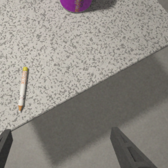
**Question:** Point (103, 75): more than 20 in from the lens or not?
A. No
B. Yes
**Answer:** A.

**Question:** Which lies at a shorter distance from the camera: the pen at (23, 88) or point (100, 58)?
A. the pen at (23, 88)
B. point (100, 58)
**Answer:** A.

**Question:** How far off is point (167, 151) from whoever took this picture?
A. 157.8 in
B. 39.0 in
C. 78.4 in
D. 19.4 in
**Answer:** B.

**Question:** Which has the lower depth value, point (63, 160) or point (4, 105)?
A. point (63, 160)
B. point (4, 105)
**Answer:** B.

**Question:** How far back from the lens is point (21, 63)?
A. 24.9 in
B. 11.3 in
C. 5.2 in
D. 2.3 in
**Answer:** B.

**Question:** Give the depth of point (21, 76) relative to the camera.
A. 11.1 in
B. 15.6 in
**Answer:** A.

**Question:** Determine the distance from point (63, 160) to the pen at (23, 88).
A. 8.8 in
B. 19.8 in
C. 13.2 in
D. 29.6 in
**Answer:** D.

